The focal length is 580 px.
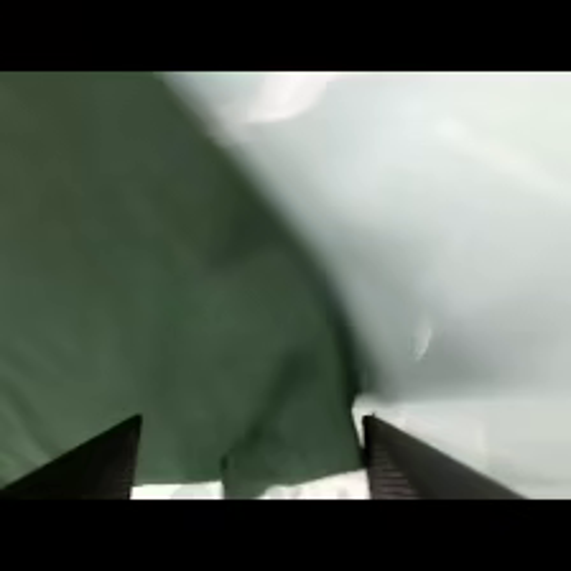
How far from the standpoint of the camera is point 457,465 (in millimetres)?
153

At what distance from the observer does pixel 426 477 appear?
147 mm

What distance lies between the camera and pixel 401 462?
0.162 meters
